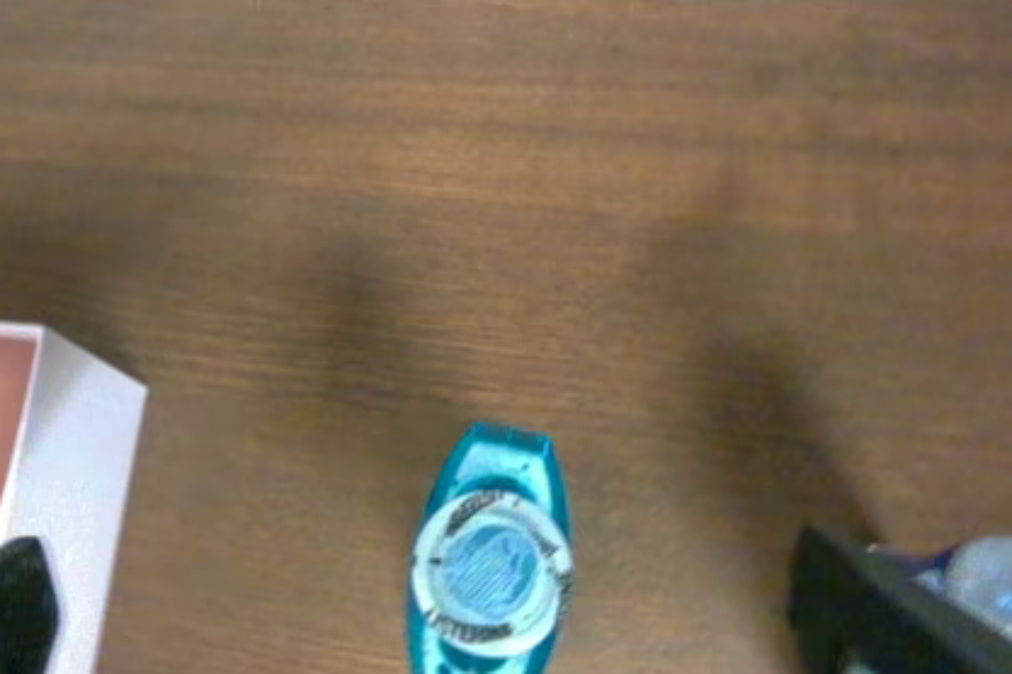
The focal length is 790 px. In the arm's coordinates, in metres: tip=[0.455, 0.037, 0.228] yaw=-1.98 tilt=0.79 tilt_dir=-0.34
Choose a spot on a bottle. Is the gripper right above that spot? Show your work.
Bottle: at (493, 549)
Going straight down, the gripper lands at: (415, 585)
Offset right in the image ≈ 0.016 m
Offset up in the image ≈ 0.008 m
Image right, in the arm's axes = (cos(yaw), sin(yaw)) = (cos(-1.98), sin(-1.98)) = (-0.398, -0.917)
Image up, in the arm's axes = (-sin(yaw), cos(yaw)) = (0.917, -0.398)
Move = offset right * image right + offset up * image up = 0.016 * (-0.398, -0.917) + 0.008 * (0.917, -0.398) = (0.001, -0.018) m
Target = tip + move = (0.455, 0.037) + (0.001, -0.018) = (0.456, 0.019) m
Distance to move = sqrt(0.001^2 + (-0.018)^2) = 0.018 m
Lined up (within 0.02 m)? 0.018 < 0.02, so yes
